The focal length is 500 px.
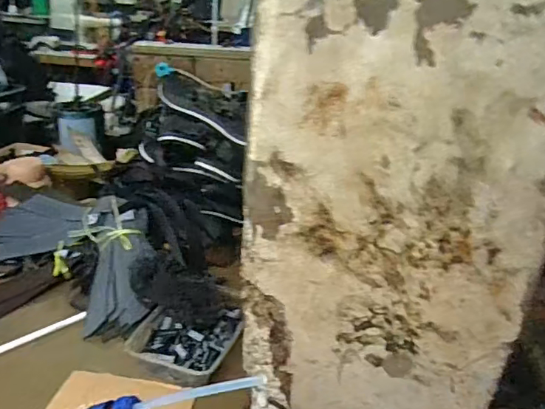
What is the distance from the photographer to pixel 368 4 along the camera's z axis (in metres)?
0.295

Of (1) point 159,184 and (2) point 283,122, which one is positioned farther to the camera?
(1) point 159,184

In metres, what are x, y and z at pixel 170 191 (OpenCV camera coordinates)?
(-0.171, -0.022, 0.837)

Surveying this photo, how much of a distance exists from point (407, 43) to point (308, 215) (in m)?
0.132

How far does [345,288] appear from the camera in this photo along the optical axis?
1.232 feet

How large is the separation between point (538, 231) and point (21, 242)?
0.784 metres

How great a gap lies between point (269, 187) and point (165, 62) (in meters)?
1.206

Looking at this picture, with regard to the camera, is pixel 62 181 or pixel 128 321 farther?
pixel 62 181

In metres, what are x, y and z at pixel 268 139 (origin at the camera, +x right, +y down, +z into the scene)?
(-0.003, -0.045, 0.341)

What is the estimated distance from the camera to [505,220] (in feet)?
1.083

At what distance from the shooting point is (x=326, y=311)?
38.7cm

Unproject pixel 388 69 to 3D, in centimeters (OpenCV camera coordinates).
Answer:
(7.2, -8.3, 30.7)

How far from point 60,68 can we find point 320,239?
2108 mm

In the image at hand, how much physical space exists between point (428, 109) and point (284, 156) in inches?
3.87

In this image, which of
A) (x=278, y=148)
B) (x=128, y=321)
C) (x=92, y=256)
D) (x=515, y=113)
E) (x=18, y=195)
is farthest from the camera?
(x=18, y=195)

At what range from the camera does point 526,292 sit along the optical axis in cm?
34.8

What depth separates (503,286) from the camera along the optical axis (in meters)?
0.349

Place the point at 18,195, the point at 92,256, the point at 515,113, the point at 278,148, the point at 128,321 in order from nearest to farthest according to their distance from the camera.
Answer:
the point at 515,113, the point at 278,148, the point at 128,321, the point at 92,256, the point at 18,195

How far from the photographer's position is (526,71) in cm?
29.2

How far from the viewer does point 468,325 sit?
368mm

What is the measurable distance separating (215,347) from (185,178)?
0.316m

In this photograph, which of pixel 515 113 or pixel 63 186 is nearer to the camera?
pixel 515 113

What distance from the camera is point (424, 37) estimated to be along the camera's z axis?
296 mm
